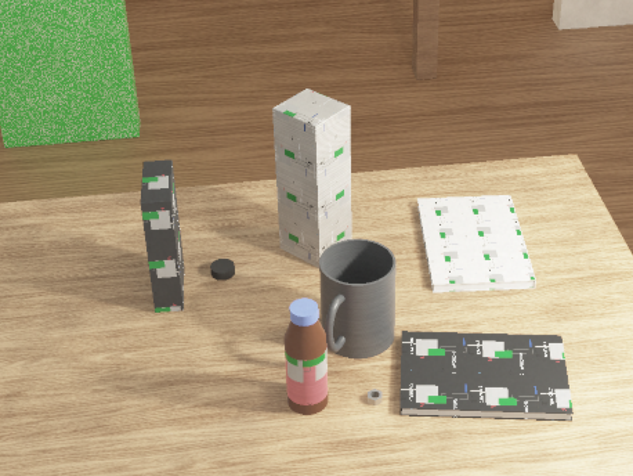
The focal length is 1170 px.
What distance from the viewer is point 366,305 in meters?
1.33

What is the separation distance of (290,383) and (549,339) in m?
0.32

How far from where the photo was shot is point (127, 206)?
163.5 cm

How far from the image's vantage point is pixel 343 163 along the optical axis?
4.784ft

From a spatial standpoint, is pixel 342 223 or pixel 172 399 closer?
pixel 172 399

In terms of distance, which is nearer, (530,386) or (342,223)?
(530,386)

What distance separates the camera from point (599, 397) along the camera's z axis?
4.303 feet

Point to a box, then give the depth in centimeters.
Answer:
[313,173], 142.8 centimeters

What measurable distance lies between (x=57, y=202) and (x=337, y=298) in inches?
20.67

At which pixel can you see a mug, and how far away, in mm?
(358, 306), 1326 mm

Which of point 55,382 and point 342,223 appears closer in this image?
point 55,382

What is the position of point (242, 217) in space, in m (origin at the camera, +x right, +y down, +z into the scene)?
(-0.101, -0.027, 1.606)

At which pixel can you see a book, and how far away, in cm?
[474,244], 152.3 cm

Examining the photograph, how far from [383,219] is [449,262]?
0.14 meters

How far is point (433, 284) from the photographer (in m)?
1.46

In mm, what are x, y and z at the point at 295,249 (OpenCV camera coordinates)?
(-28, 15, 1527)

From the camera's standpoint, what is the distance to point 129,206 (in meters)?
1.64

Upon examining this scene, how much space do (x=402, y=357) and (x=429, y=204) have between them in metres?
0.31

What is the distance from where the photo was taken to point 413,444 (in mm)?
1263

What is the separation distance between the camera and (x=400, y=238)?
61.36 inches
